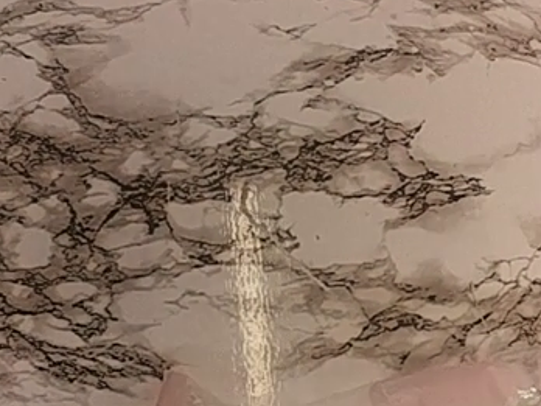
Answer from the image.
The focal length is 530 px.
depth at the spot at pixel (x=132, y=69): 28.8 centimeters
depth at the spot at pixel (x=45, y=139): 26.8 centimeters
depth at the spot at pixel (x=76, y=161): 26.6 centimeters
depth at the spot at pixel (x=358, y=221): 27.6 centimeters
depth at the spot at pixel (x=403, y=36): 32.2 centimeters
